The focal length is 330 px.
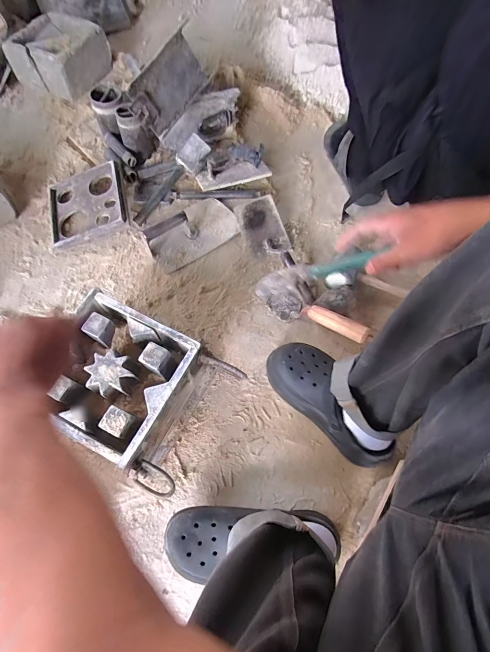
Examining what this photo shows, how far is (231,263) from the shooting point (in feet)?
2.562

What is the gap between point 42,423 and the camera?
22.5cm

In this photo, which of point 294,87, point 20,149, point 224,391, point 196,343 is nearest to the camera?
point 196,343

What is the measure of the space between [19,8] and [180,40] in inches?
30.50

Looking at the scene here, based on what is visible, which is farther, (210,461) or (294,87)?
(294,87)

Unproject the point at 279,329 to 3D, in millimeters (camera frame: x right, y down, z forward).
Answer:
(71, 15, 711)

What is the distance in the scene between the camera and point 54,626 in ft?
0.291

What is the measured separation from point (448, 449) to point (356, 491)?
0.930ft

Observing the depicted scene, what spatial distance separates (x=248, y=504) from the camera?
544 mm

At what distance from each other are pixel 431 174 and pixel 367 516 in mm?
622

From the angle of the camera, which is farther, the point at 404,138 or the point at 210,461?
the point at 404,138

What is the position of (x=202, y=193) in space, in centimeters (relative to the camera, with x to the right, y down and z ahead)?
(-10.8, -31.5, 84.8)

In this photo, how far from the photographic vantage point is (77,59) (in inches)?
36.88

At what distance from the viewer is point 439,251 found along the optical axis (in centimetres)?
37.7

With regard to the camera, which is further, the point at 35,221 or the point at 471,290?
the point at 35,221

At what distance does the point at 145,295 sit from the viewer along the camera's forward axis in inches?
29.00

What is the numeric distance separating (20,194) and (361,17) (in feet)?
2.670

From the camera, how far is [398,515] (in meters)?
0.373

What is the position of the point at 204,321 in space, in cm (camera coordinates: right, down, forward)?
(-9.0, -0.2, 71.0)

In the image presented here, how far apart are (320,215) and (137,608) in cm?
89.5

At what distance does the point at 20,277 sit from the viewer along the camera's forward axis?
2.441 feet

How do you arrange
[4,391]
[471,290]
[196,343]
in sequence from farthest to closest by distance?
1. [196,343]
2. [471,290]
3. [4,391]

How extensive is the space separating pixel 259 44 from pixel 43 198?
31.84 inches
